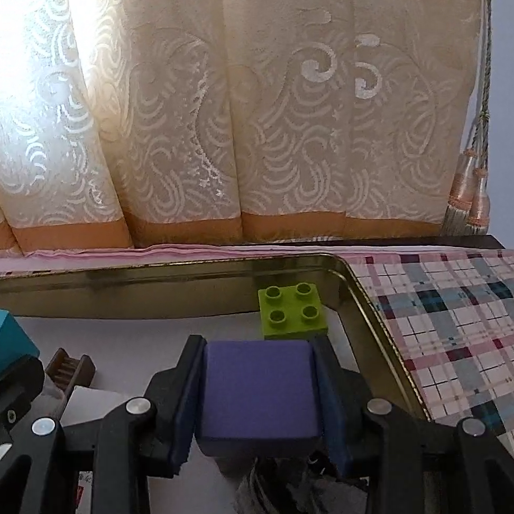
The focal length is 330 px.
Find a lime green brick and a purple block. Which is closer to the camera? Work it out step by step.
Lime green brick: pixel (295, 312), depth ≈ 15.9 cm
Purple block: pixel (258, 391), depth ≈ 9.7 cm
Comparison: 9.7 < 15.9
Answer: purple block
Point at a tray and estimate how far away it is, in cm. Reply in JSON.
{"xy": [379, 336], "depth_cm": 14.6}
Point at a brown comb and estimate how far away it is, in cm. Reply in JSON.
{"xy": [73, 367], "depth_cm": 15.8}
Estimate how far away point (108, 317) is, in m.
0.199
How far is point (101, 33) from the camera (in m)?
0.178
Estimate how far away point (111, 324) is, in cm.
19.9
